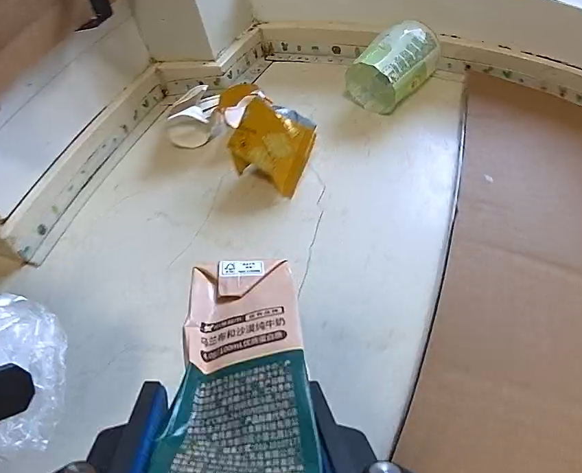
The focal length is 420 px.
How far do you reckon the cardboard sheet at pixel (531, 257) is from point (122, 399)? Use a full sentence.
From the cardboard sheet at pixel (531, 257) to point (122, 399) it is 0.30 m.
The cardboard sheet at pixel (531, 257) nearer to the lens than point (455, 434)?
No
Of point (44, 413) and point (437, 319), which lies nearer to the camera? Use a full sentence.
Out of point (44, 413) and point (437, 319), closest to the camera is point (44, 413).
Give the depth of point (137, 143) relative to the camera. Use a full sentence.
In camera coordinates, point (137, 143) has a depth of 0.42 m.
